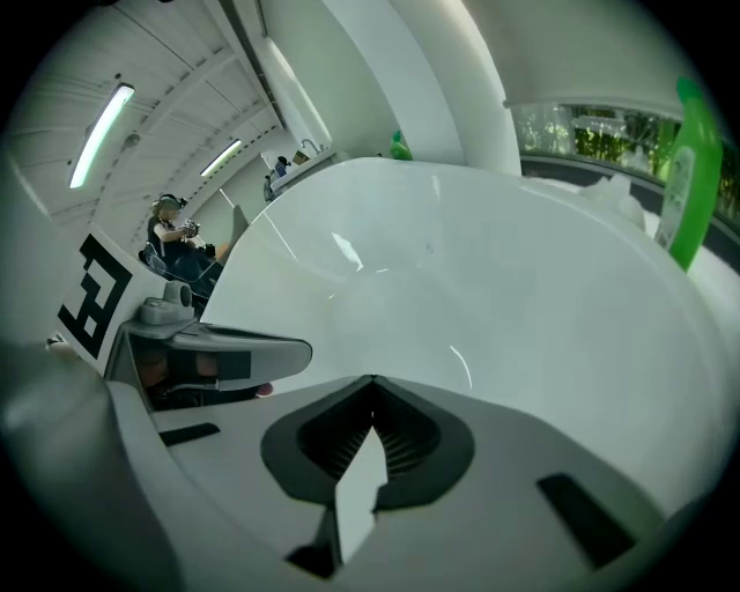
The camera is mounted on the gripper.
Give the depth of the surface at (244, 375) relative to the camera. 9.6 centimetres
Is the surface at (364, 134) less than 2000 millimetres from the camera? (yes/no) yes
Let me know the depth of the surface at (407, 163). 38.5 centimetres
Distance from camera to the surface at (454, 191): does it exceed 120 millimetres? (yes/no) yes
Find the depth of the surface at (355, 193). 71.1 centimetres
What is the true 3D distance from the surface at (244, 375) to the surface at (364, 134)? 127.9 centimetres
